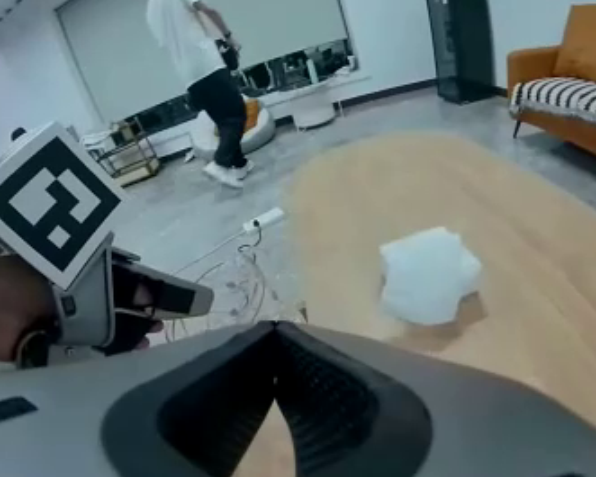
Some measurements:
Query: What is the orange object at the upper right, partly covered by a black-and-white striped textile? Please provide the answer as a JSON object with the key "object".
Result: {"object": "sofa"}
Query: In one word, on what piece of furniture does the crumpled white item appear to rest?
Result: Table
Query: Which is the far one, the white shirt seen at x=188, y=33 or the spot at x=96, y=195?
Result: The white shirt seen at x=188, y=33.
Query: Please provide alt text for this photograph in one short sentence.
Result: A gripper is held near a crumpled white item on a light wooden surface while a person walks in the background.
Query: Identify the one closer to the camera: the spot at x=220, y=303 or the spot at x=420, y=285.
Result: The spot at x=420, y=285.
